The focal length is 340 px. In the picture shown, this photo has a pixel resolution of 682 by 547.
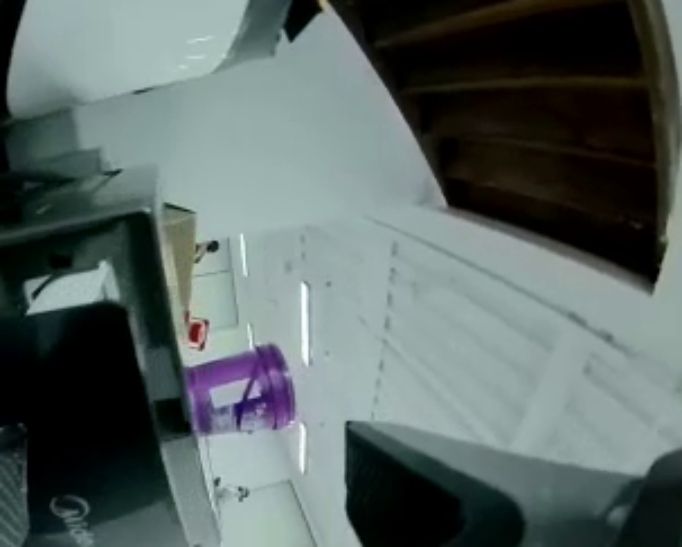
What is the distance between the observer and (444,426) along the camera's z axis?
9.310 ft

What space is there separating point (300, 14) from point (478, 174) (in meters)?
1.58

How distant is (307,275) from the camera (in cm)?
486.0

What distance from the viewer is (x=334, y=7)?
4.837 ft

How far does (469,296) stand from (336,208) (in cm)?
111.8

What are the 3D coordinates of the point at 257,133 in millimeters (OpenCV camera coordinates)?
(-380, -704, 1605)

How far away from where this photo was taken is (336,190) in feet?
6.44

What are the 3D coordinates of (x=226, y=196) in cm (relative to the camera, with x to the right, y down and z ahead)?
(-58.0, -40.8, 169.1)

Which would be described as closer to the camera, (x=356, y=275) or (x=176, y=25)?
(x=176, y=25)

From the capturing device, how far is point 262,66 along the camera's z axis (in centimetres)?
146.1

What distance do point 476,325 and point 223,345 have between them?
741.6 cm

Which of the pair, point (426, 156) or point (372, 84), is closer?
point (372, 84)

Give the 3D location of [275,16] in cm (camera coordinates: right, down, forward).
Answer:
(-6.2, -35.2, 40.1)

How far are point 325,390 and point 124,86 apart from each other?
4.98m

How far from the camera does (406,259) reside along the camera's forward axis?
9.803ft

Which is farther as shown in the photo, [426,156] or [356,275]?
[356,275]

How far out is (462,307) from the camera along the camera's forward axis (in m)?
2.52

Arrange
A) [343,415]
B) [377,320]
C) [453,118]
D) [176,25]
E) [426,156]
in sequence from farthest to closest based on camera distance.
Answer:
[343,415] → [377,320] → [426,156] → [453,118] → [176,25]

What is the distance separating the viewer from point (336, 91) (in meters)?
1.68

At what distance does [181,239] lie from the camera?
1232 millimetres

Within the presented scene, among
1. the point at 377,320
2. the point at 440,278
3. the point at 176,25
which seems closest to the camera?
the point at 176,25

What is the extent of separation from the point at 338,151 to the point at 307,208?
0.35 metres

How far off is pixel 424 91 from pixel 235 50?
1.48 metres
